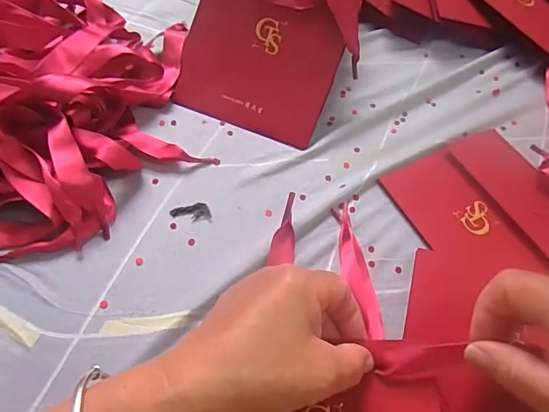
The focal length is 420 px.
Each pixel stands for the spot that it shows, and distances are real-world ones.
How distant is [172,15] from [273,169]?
26.1 cm

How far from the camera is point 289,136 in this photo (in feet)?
1.262

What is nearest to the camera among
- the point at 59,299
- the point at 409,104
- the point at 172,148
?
the point at 59,299

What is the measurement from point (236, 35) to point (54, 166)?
0.196m

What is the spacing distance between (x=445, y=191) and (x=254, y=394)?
240 millimetres

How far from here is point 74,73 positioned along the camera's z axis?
1.244 feet

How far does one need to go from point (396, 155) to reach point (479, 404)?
0.207m

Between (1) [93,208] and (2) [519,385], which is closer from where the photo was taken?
(2) [519,385]

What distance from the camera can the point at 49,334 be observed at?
0.295 metres

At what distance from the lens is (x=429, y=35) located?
479 mm

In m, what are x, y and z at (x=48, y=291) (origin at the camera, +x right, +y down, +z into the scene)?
(-0.157, 0.060, 0.310)

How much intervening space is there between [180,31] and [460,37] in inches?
12.39

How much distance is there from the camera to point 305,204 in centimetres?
34.6

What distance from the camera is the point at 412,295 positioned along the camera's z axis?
0.301 metres

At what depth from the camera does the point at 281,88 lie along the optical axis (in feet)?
1.281

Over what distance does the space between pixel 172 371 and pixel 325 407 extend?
10.1 cm

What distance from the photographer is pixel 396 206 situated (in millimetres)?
348

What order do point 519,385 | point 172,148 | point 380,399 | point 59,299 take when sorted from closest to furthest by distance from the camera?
point 519,385, point 380,399, point 59,299, point 172,148

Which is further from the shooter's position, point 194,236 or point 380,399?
point 194,236

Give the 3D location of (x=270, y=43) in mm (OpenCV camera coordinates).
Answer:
(-3, -151, 390)

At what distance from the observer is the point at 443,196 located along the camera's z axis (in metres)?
0.351

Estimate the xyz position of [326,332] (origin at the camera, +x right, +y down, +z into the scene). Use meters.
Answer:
(0.033, 0.080, 0.267)

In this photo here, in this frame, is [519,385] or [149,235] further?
[149,235]
